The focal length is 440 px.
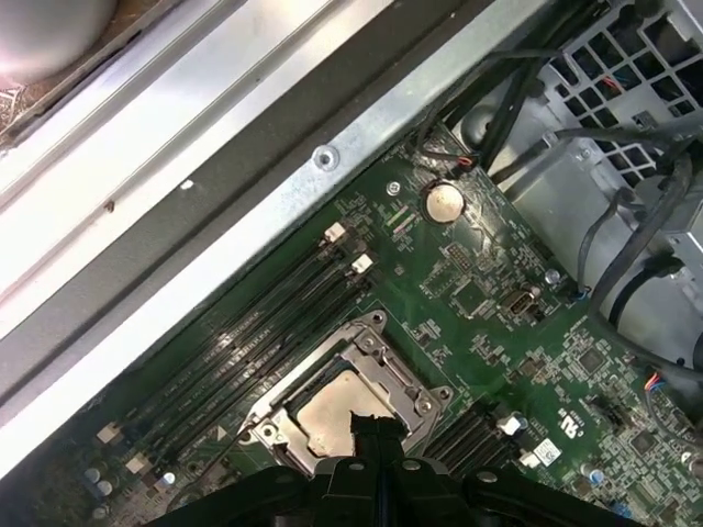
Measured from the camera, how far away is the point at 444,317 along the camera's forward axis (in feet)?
0.784

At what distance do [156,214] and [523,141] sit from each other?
0.234 meters

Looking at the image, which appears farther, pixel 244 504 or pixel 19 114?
pixel 19 114

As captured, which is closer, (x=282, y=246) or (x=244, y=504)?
(x=244, y=504)

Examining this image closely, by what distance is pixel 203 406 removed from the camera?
229 millimetres

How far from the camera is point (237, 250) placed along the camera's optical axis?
8.1 centimetres

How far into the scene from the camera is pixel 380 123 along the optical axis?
0.270 feet

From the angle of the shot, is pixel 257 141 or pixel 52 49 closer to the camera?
pixel 257 141

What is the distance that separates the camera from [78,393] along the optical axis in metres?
0.080

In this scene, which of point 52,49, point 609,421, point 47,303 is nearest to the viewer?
point 47,303

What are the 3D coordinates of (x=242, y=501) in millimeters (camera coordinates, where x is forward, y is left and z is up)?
(96, 24, -51)

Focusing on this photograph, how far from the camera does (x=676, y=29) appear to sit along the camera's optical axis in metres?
0.167

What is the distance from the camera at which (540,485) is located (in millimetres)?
101

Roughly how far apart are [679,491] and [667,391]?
0.058m

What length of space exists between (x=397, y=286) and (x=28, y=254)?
0.209 meters

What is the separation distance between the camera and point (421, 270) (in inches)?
9.32

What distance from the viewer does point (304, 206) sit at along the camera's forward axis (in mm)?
82

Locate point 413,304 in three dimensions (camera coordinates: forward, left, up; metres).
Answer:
(0.237, -0.035, -0.019)

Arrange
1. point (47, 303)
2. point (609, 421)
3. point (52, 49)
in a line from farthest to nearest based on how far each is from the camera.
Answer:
point (609, 421), point (52, 49), point (47, 303)

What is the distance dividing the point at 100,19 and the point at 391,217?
0.614ft

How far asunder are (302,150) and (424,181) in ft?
0.537

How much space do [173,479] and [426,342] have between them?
15.1 cm

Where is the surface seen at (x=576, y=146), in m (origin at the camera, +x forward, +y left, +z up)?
(0.254, -0.133, 0.073)
